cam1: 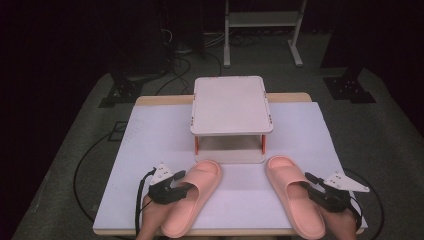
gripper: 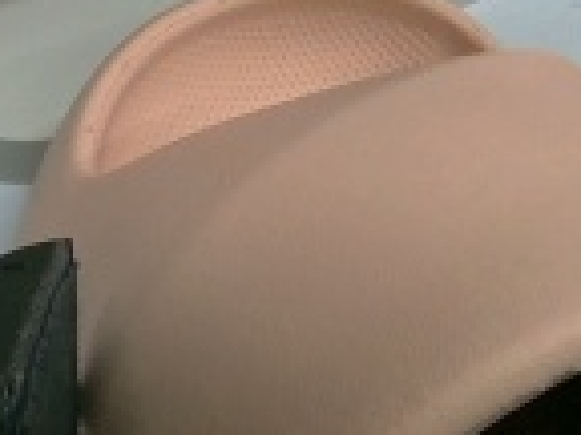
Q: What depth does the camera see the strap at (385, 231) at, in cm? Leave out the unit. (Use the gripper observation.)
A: 8.1
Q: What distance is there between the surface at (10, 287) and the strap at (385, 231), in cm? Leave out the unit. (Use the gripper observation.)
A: 3.6
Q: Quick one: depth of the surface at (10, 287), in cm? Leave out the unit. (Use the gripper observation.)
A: 8.3
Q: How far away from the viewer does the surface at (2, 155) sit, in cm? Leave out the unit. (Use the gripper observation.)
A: 17.3
